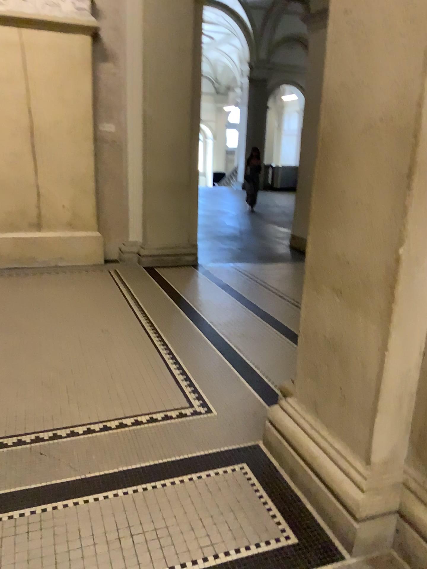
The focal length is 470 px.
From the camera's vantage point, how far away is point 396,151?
1.49m

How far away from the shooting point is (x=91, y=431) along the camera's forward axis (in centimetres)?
237

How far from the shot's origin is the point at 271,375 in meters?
2.98

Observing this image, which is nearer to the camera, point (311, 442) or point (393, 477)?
point (393, 477)

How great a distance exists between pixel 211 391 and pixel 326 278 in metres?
1.23

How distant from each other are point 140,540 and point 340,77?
5.97ft

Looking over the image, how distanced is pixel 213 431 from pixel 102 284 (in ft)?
9.07

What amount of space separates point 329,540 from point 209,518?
45 cm

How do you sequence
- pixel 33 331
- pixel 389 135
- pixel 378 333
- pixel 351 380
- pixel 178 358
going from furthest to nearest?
pixel 33 331
pixel 178 358
pixel 351 380
pixel 378 333
pixel 389 135

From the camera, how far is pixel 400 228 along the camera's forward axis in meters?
1.51

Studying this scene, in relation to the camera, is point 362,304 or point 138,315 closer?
point 362,304

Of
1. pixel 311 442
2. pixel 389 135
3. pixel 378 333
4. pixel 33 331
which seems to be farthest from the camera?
pixel 33 331

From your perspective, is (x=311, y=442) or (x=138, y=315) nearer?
(x=311, y=442)

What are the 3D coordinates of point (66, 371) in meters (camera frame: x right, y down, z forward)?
(-0.92, 0.55, 2.97)

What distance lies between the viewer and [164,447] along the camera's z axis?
7.42ft

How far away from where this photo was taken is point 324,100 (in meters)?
1.81

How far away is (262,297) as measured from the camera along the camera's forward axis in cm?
452

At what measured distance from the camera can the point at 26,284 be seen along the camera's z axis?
15.6 ft

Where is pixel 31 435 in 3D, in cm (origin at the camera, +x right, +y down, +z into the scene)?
(-89, 74, 230)

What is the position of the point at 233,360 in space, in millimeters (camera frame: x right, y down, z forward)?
(130, 524, 3217)

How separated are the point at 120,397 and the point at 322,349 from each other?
1.28m

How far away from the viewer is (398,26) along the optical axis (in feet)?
4.76

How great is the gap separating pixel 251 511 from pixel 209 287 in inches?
125
